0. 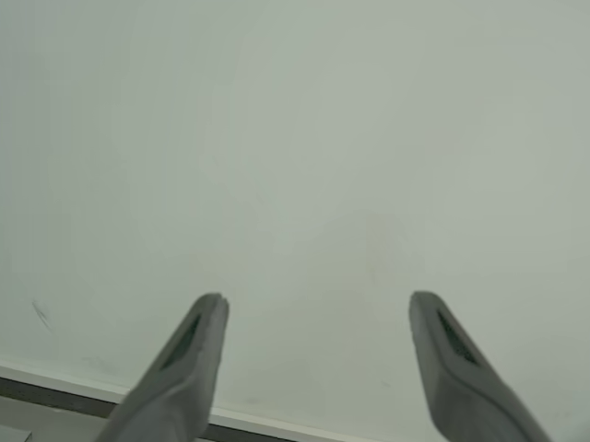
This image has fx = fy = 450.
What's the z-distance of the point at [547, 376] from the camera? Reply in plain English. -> Close to 65 cm.
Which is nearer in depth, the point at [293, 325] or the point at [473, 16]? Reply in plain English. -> The point at [473, 16] is nearer the lens.
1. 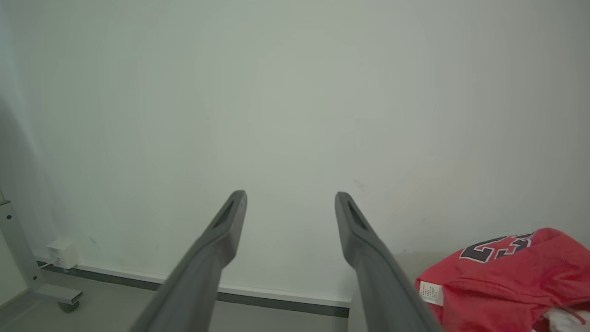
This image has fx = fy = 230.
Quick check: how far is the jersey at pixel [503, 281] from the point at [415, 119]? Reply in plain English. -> 35 cm
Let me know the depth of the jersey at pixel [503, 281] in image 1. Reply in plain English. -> 24 cm from the camera.
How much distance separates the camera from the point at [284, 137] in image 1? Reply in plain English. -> Estimated at 55 cm.
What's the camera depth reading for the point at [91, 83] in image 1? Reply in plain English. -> Close to 59 cm.
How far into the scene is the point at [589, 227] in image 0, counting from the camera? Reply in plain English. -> 57 cm from the camera.
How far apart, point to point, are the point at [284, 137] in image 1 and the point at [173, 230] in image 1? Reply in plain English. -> Just about 46 cm.
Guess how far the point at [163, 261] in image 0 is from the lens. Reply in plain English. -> Looks like 63 cm.
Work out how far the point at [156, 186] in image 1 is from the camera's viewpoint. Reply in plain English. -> The camera is 66 cm from the point at [156, 186] in image 1.
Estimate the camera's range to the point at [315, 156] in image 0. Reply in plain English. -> 57 cm from the camera.
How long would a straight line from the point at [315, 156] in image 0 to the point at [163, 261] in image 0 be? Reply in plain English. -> Just about 26 cm.
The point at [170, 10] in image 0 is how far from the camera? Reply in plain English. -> Maybe 52 cm.
